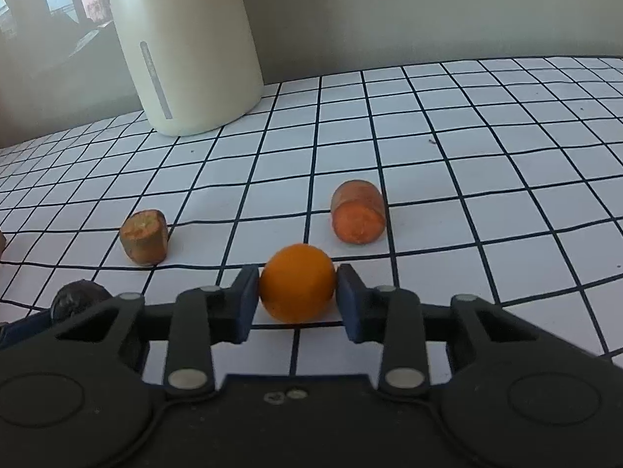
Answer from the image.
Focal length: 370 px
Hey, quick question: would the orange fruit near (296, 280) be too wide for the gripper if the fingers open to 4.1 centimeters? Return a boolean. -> false
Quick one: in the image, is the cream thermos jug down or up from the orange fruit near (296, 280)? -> up
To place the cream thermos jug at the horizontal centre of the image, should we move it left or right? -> right
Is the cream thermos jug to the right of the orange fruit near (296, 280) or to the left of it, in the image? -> left
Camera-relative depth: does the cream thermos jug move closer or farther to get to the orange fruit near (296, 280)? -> closer
